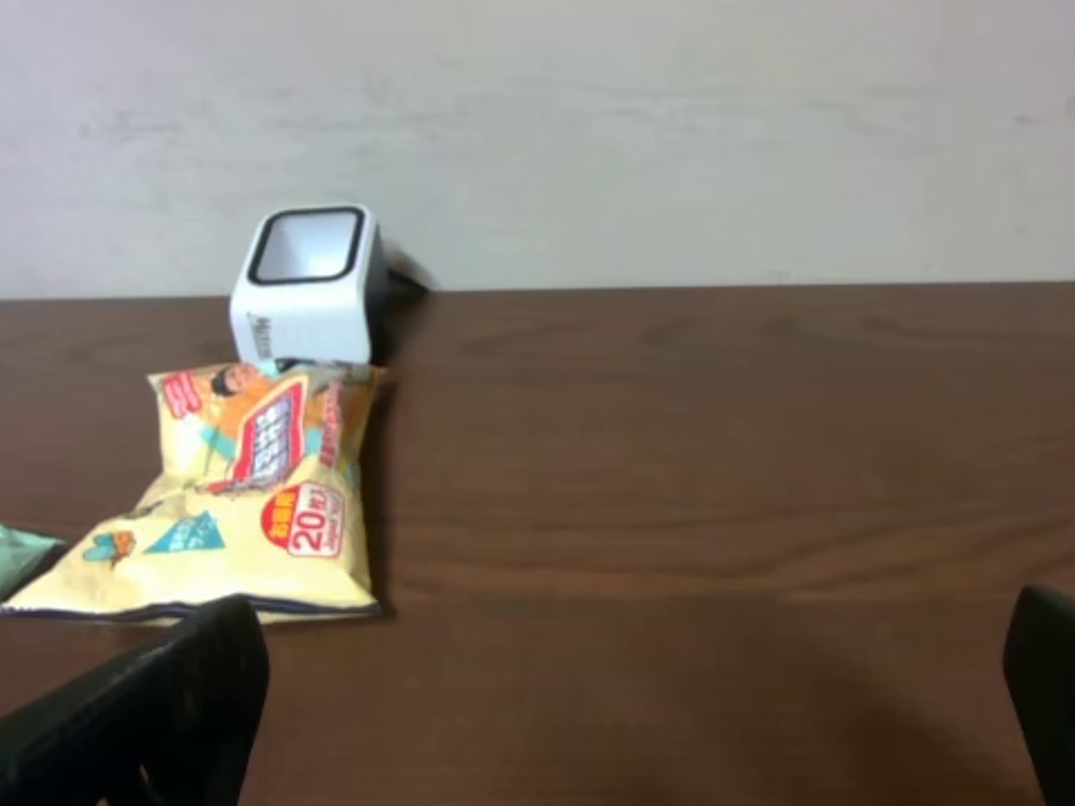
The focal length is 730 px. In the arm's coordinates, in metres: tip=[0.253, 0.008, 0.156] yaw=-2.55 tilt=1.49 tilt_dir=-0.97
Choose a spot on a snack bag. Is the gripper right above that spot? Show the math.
Snack bag: pixel (240, 525)
Where the gripper would land: below the picture
Offset right in the picture ~ -0.166 m
Offset up in the picture ~ 0.169 m
Picture right, in the arm's axes = (cos(yaw), sin(yaw)) = (cos(-2.55), sin(-2.55)) = (-0.830, -0.558)
Picture up, in the arm's axes = (-sin(yaw), cos(yaw)) = (0.558, -0.830)
Move = offset right * picture right + offset up * picture up = -0.166 * (-0.830, -0.558) + 0.169 * (0.558, -0.830) = (0.232, -0.048) m
Target = tip + move = (0.253, 0.008) + (0.232, -0.048) = (0.485, -0.040) m
Length of the move = sqrt(0.232**2 + (-0.048)**2) = 0.237 m
Lined up (within 0.02 m)? 0.237 >= 0.02, so no
